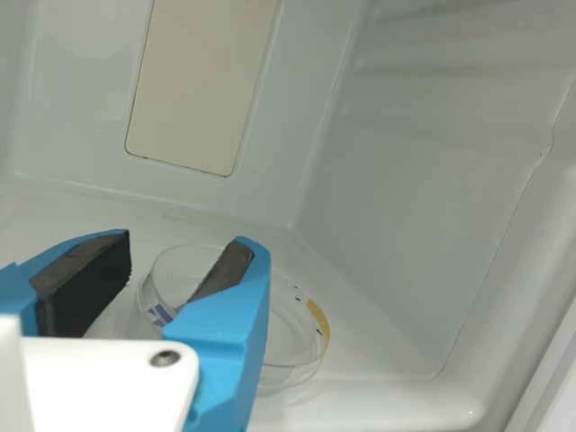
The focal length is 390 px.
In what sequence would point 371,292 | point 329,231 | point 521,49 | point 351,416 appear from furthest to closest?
point 329,231 → point 371,292 → point 521,49 → point 351,416

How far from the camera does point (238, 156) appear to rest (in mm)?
398

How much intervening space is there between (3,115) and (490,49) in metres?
0.359

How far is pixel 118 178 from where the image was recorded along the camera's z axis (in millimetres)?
367

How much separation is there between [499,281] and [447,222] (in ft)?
0.167

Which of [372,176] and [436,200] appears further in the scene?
[372,176]

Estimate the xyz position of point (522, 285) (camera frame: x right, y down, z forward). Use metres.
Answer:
(0.114, 0.035, 0.197)

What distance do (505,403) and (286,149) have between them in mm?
291

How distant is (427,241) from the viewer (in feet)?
0.855

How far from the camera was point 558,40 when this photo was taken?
203 mm

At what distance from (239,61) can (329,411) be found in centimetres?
31.2

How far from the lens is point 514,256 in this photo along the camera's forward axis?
203 millimetres

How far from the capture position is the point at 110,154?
35.8 cm

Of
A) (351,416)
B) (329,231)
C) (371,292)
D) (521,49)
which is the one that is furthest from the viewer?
(329,231)

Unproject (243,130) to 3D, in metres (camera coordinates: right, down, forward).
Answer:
(-0.048, -0.086, 0.392)

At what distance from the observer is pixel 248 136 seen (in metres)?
0.396

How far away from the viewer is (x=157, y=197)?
0.384 m

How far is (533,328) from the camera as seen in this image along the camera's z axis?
193 mm

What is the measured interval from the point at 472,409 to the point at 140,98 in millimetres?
340

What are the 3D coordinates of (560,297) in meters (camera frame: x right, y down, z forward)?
(0.127, 0.039, 0.187)

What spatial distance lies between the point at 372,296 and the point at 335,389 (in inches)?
4.75

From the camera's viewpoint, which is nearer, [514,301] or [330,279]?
[514,301]

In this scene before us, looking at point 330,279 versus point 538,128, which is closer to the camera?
point 538,128
